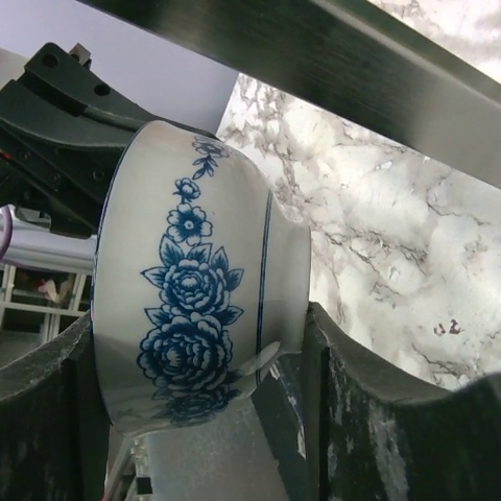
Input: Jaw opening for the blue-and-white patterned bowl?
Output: 6.2 cm
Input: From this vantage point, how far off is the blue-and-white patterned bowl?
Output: 10.9 cm
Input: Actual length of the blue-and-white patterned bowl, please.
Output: 8.8 cm
